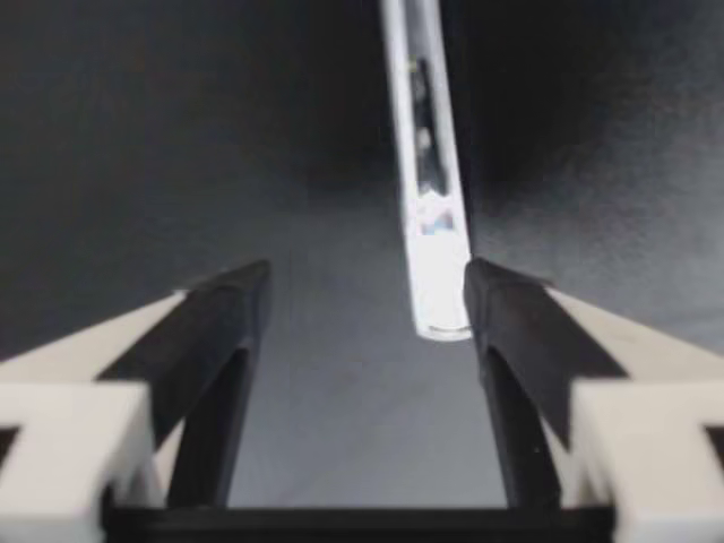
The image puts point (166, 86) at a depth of 18 cm.
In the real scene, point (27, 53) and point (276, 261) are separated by 8 cm, point to point.
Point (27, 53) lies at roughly 18 cm from the camera.
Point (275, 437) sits 23 cm from the camera.
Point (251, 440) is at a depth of 23 cm.
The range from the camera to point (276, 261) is 20 cm.
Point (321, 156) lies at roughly 18 cm from the camera.
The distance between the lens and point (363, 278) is 19 cm.
